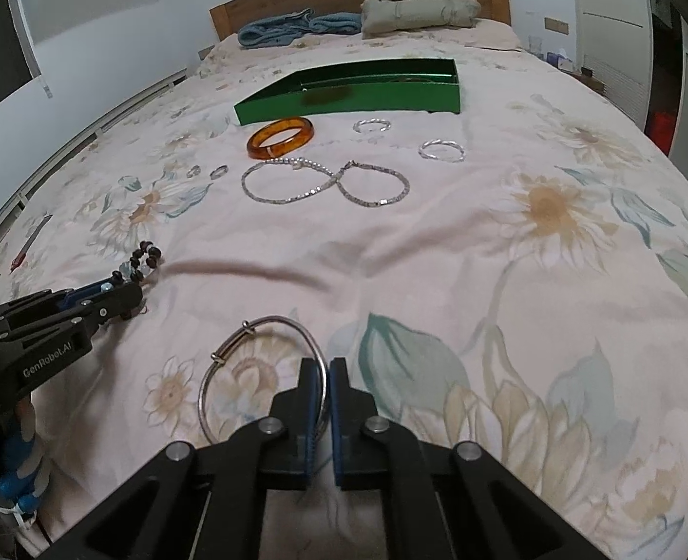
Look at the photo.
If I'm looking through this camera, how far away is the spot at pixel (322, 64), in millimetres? It's roughly 640 millimetres from the lens.
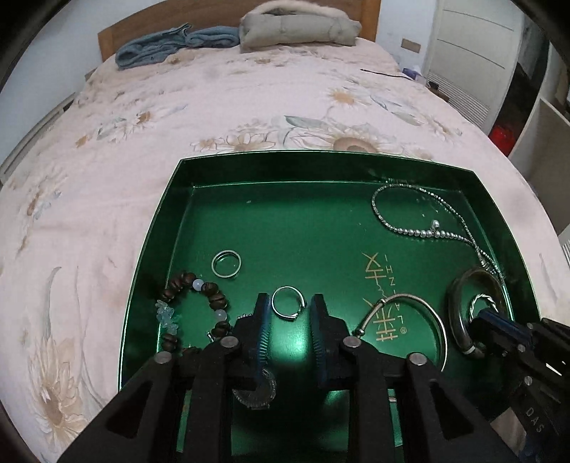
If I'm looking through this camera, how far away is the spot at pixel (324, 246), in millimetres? It's roughly 152 millimetres from the lens.
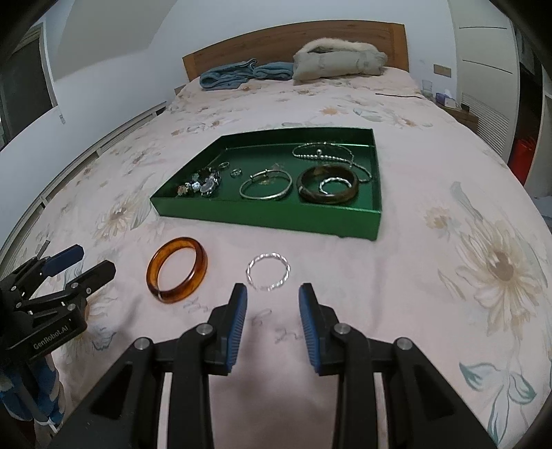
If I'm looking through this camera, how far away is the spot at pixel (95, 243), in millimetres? It's roughly 274 millimetres from the lens.
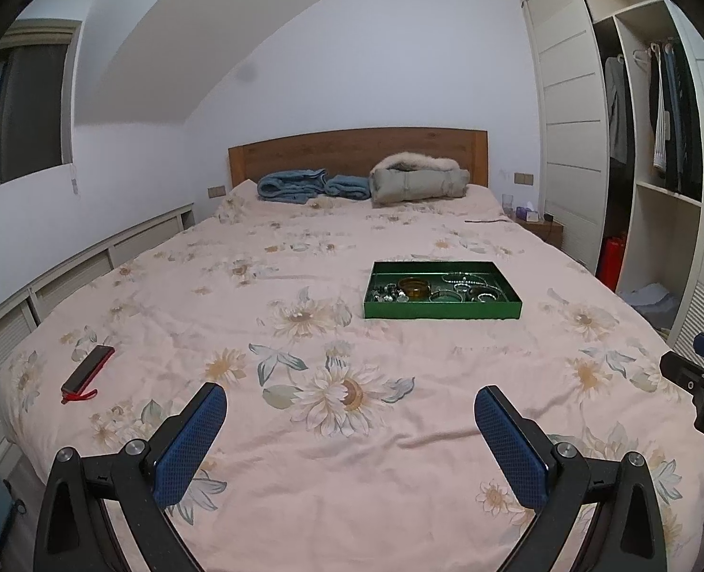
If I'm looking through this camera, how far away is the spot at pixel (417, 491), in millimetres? It's roughly 230 millimetres from the lens.
